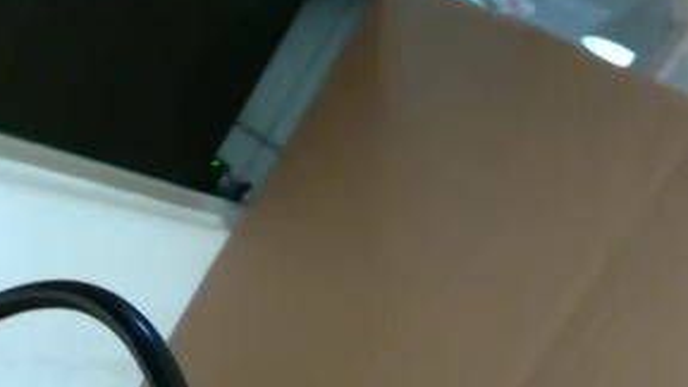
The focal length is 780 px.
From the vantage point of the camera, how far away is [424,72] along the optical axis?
983 mm

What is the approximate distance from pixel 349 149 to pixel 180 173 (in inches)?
9.11

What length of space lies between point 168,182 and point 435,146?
34.2 cm

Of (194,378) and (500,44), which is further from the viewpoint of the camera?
(194,378)

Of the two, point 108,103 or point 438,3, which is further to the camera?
point 438,3

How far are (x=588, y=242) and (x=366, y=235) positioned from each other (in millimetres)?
249

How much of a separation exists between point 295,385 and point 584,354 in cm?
34.3

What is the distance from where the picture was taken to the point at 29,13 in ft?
2.53

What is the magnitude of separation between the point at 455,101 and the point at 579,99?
0.13 m

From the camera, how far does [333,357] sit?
38.62 inches

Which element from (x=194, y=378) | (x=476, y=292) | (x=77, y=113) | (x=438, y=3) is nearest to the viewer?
(x=77, y=113)

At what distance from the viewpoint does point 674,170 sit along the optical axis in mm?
871

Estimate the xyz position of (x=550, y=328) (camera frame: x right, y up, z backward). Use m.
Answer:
(0.216, -0.147, -0.891)

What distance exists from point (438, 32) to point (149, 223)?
0.42 m

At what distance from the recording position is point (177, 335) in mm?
1077

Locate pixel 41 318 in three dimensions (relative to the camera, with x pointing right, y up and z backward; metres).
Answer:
(-0.347, -0.145, -0.846)

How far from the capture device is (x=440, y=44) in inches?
38.51

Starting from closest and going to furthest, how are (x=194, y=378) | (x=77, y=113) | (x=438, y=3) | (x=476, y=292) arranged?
1. (x=77, y=113)
2. (x=476, y=292)
3. (x=438, y=3)
4. (x=194, y=378)

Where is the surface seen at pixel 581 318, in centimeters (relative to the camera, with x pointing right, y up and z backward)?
(24.5, -13.4, -88.2)

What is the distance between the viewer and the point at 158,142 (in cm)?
98.4

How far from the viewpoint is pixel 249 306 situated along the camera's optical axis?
1.04 metres

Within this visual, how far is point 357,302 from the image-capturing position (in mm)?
979

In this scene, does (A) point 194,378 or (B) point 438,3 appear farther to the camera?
(A) point 194,378
